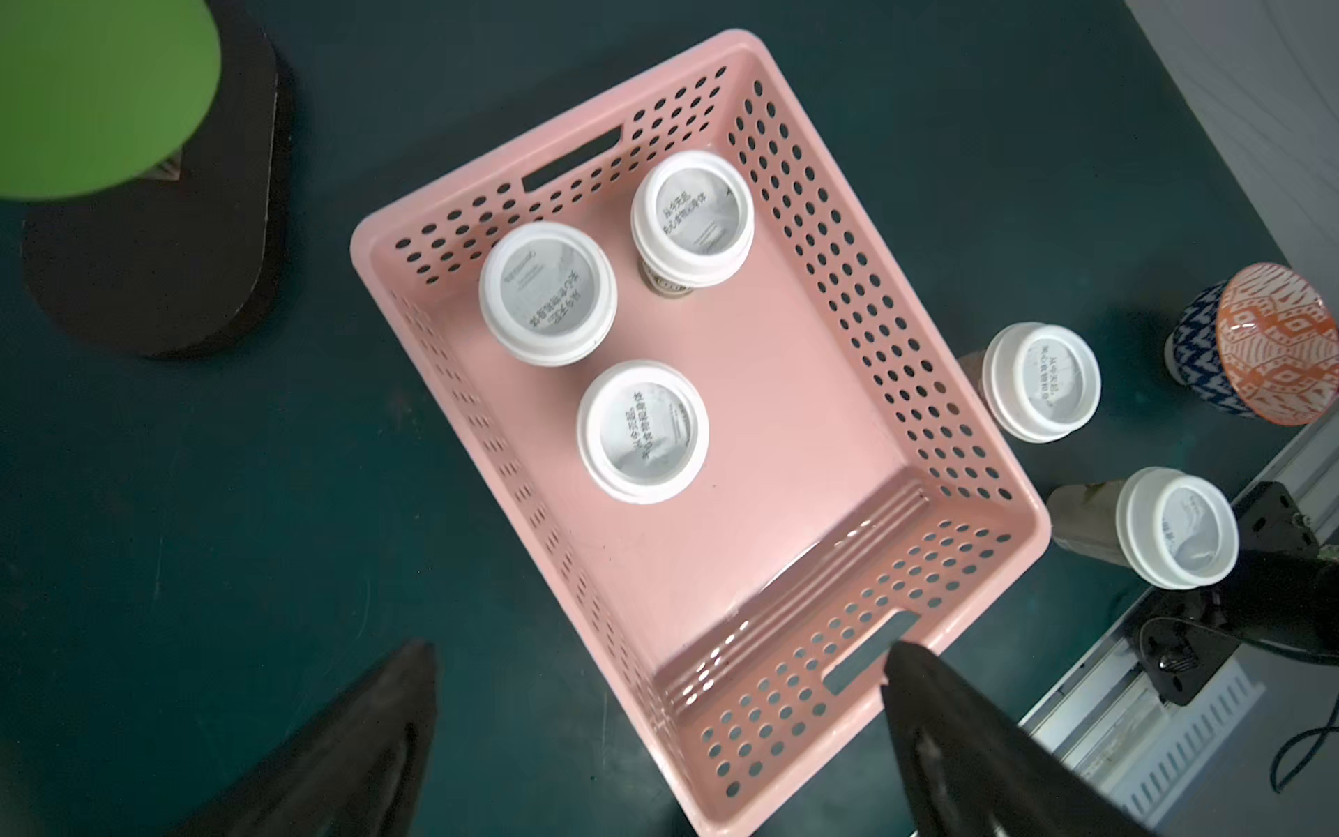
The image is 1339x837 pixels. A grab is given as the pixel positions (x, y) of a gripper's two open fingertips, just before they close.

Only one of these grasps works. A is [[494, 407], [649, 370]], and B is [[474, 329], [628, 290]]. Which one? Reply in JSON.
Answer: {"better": "B", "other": "slips"}

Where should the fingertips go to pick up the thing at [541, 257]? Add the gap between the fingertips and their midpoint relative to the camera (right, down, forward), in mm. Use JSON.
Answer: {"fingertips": [[472, 326], [629, 293]], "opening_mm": 90, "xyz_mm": [-62, -51, 268]}

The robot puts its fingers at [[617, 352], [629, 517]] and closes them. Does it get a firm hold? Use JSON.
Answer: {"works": true}

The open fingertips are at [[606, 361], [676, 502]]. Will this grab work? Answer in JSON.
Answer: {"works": true}

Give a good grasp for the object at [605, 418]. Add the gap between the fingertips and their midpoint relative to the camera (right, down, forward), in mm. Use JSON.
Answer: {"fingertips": [[634, 352], [647, 515]], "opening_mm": 88, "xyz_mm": [-12, 15, 271]}

